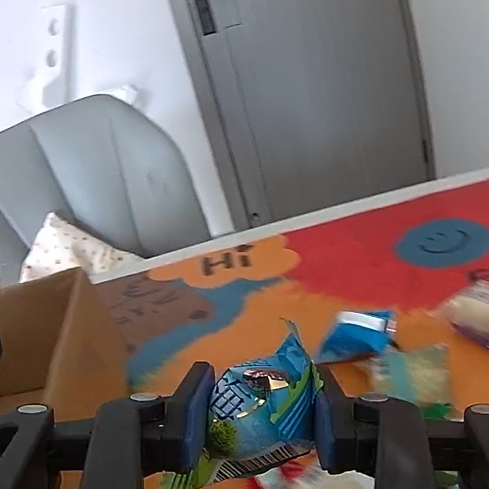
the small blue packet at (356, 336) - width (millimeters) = 34
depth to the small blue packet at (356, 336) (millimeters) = 336
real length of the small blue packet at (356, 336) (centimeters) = 5
